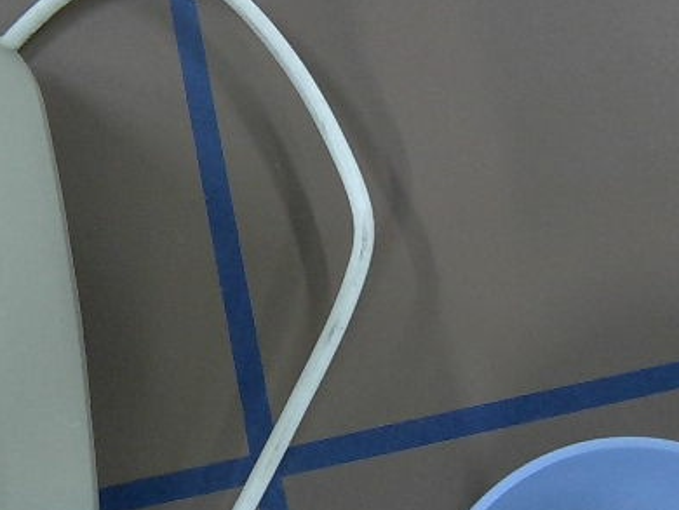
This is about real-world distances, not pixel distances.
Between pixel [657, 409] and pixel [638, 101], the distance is 4.8 inches.
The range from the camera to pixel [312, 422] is 12.2 inches.
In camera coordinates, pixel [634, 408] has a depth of 12.0 inches.
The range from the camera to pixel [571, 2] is 12.6 inches.
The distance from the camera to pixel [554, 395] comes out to 12.1 inches.
